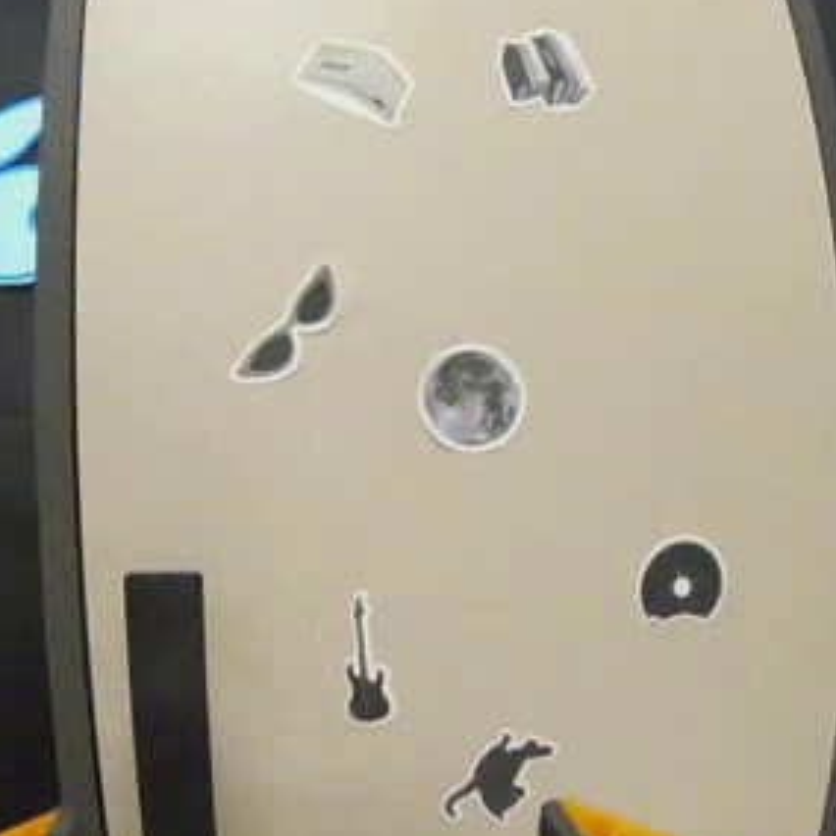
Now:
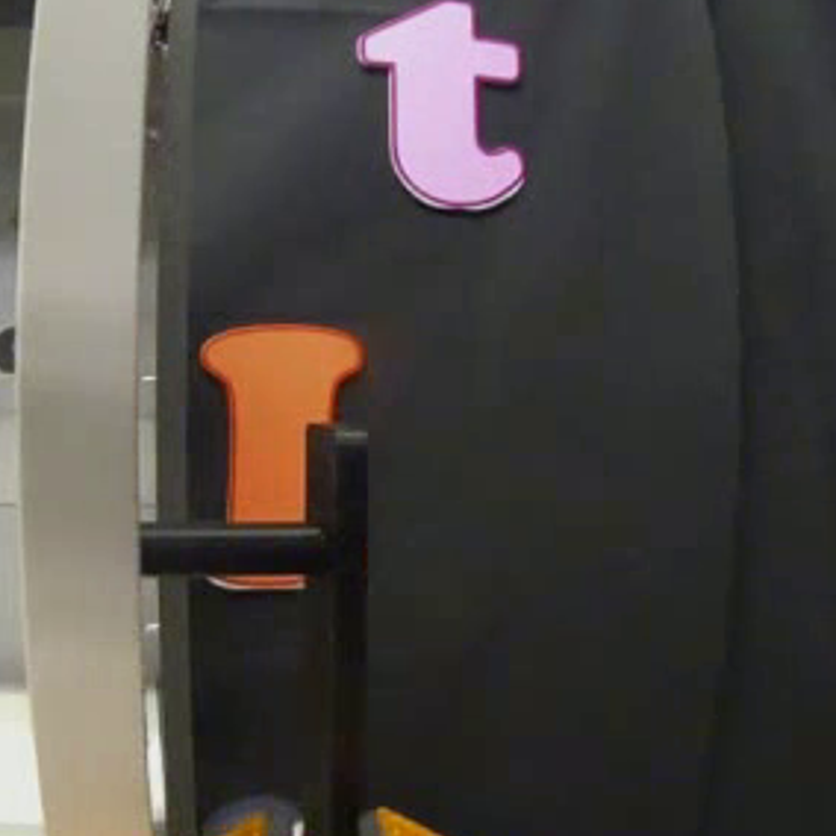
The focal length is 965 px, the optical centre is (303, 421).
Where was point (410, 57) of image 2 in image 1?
hidden
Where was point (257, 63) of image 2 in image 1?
hidden
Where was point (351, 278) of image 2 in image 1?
hidden
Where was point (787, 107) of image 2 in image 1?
out of view
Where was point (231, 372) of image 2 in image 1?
hidden
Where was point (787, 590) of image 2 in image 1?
out of view
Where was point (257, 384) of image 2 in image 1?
hidden
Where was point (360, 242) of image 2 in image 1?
hidden
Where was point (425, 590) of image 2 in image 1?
hidden
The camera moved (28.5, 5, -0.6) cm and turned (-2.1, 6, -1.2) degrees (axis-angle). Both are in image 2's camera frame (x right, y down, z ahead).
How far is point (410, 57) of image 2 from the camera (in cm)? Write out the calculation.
Same point in image 1: hidden, so can't triangulate
Estimated depth ~ 102.1 cm
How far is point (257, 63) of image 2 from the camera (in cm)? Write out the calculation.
Same point in image 1: hidden, so can't triangulate
Estimated depth ~ 100.4 cm
